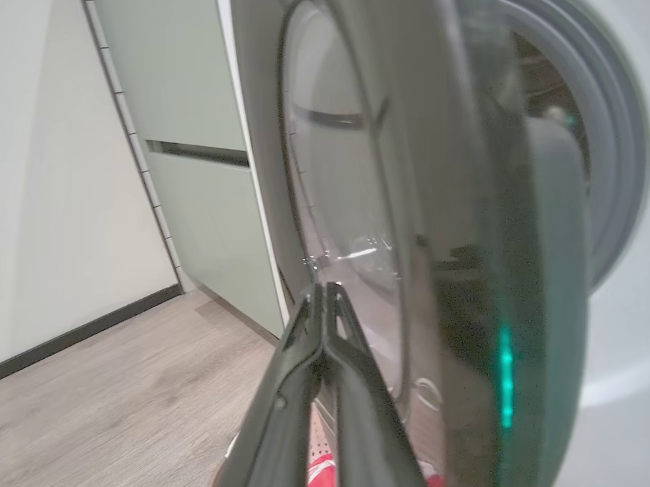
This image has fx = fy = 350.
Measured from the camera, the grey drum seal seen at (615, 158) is 24.2 cm away.
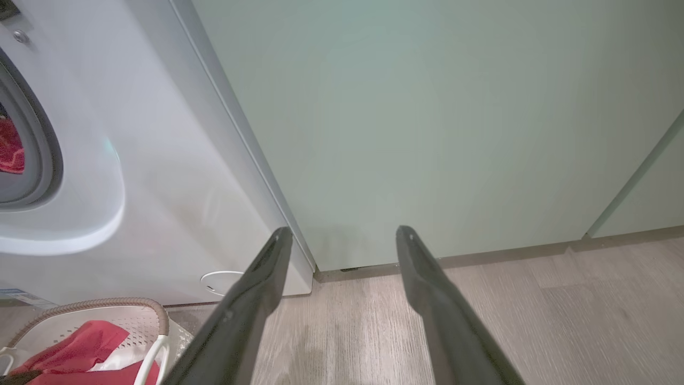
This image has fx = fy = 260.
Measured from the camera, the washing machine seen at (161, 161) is 24.3 cm away.
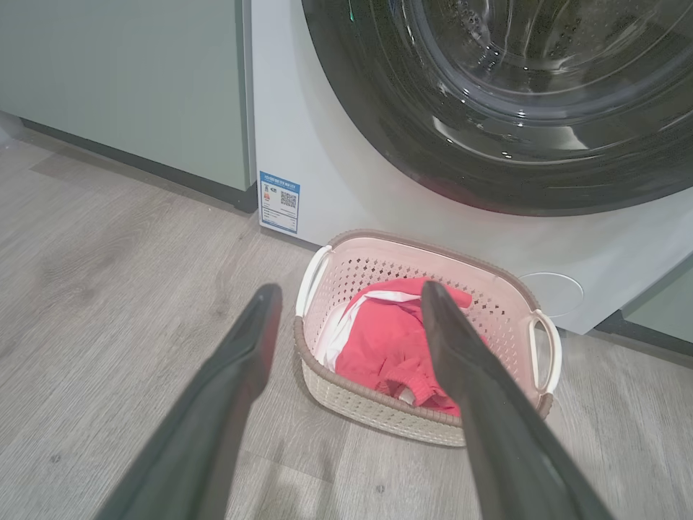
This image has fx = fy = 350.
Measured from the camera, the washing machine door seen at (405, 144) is 42.2 cm away.
